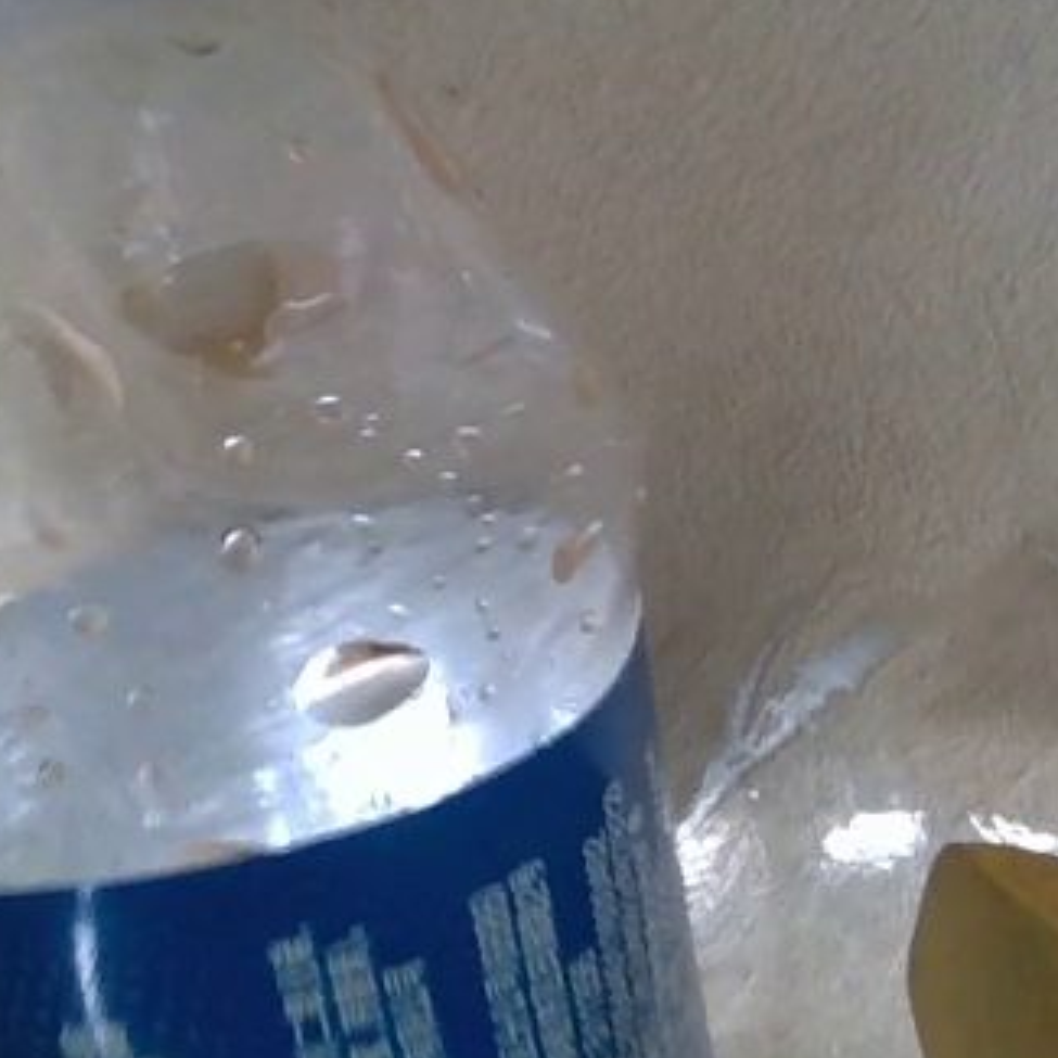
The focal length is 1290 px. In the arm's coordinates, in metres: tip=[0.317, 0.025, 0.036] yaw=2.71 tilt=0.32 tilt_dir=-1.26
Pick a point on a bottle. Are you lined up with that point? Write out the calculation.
Bottle: at (193, 548)
Where the gripper would land: (459, 741)
Offset right in the image ≈ -0.006 m
Offset up in the image ≈ 0.034 m
Image right, in the arm's axes = (cos(yaw), sin(yaw)) = (cos(2.71), sin(2.71)) = (-0.908, 0.418)
Image up, in the arm's axes = (-sin(yaw), cos(yaw)) = (-0.418, -0.908)
Move = offset right · image right + offset up · image up = -0.006 · (-0.908, 0.418) + 0.034 · (-0.418, -0.908) = (-0.009, -0.033) m
Goal = tip + move = (0.317, 0.025) + (-0.009, -0.033) = (0.308, -0.008) m
Length of the move = √((-0.009)² + (-0.033)²) = 0.034 m
Lined up (within 0.02 m)? 0.034 ≥ 0.02, so no
